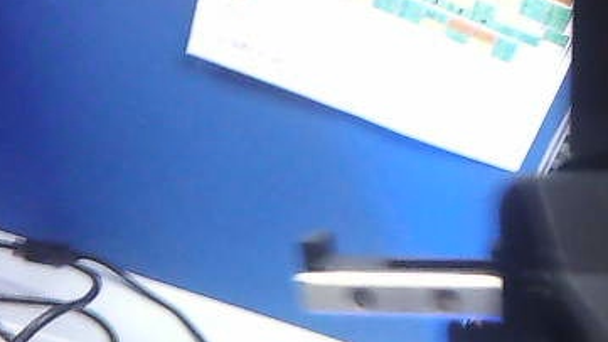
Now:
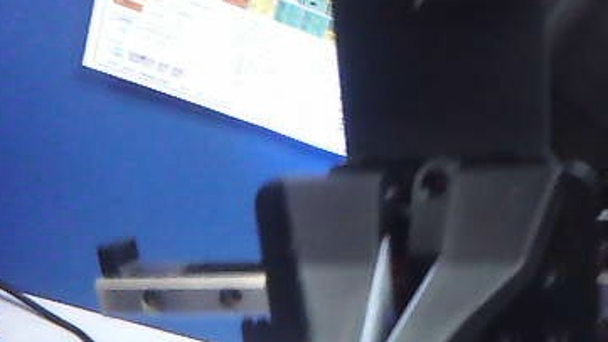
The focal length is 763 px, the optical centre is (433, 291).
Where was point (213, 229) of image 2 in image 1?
[304, 215]
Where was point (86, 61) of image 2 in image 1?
[191, 48]
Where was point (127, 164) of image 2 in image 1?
[225, 149]
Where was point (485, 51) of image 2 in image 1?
moved
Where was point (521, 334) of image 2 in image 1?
moved
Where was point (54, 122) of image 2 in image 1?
[159, 107]
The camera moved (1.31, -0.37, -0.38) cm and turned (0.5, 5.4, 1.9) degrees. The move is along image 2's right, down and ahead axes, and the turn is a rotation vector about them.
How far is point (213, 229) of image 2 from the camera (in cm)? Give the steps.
Same point in image 1: (304, 215)
Lens distortion: small
Without the rotation = (304, 215) rotated by (-0.5, -5.4, -1.9) degrees = (226, 226)
Shift in x = 226 - 213 = 13 px
Pixels from centre = 226 - 433 = -207 px
Depth = (focal length * move right - pixels from centre * move ahead) / shift = (763 * 1.31 - (-207) * (-0.38)) / 13 = (999.53 - 78.66) / 13 = 920.87 / 13 = 70.8 cm
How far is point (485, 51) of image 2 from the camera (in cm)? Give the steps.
Same point in image 1: it moved, so can't triangulate
Depth by eye: about 17.1 cm
